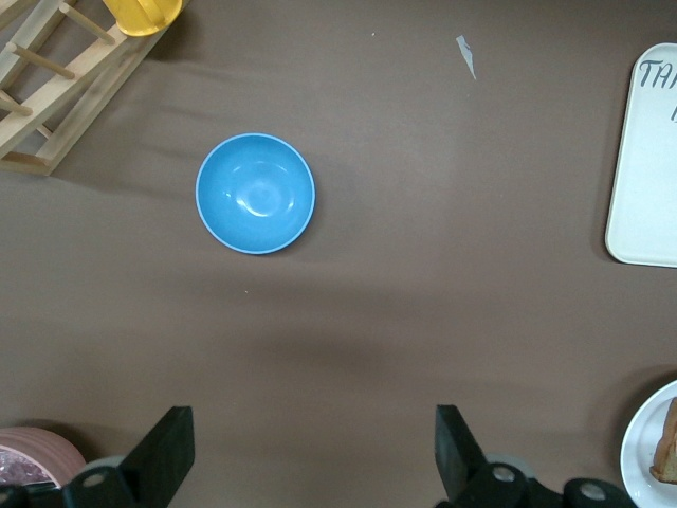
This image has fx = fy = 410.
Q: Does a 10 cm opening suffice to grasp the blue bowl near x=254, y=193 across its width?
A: no
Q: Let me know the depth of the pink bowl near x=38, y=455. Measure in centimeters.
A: 46.9 cm
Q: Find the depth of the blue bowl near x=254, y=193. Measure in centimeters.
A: 49.5 cm
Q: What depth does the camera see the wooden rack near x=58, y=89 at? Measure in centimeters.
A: 42.2 cm
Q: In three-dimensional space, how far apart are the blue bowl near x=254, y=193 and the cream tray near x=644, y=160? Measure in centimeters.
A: 48.4 cm
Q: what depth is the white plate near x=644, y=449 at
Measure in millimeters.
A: 546 mm
